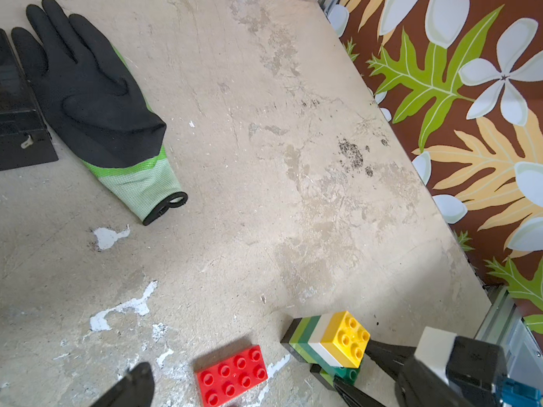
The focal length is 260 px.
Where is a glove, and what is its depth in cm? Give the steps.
Pixel: (100, 117)
Edge pixels: (59, 136), (136, 84)
Apparent size = sqrt((136 - 59)^2 + (136 - 84)^2) = 93 px
True size ≈ 9.3 cm
Depth = focal length * true size / apparent size = 260 * 9.3 / 93 = 26.0 cm
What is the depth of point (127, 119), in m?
0.277
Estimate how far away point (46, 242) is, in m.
0.229
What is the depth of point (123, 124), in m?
0.275
